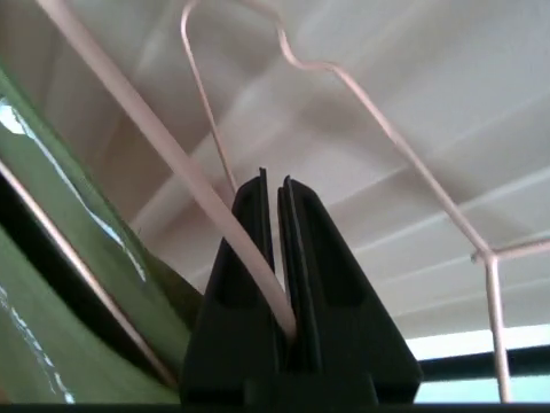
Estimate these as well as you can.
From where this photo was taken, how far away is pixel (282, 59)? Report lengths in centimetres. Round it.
~37 centimetres.
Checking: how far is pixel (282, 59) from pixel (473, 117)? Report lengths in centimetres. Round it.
~22 centimetres.
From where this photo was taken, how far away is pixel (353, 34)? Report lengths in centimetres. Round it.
~33 centimetres.
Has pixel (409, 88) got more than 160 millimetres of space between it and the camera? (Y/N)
Y.
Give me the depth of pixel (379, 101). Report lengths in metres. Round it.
~0.41 metres.
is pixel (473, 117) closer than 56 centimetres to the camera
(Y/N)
Y.
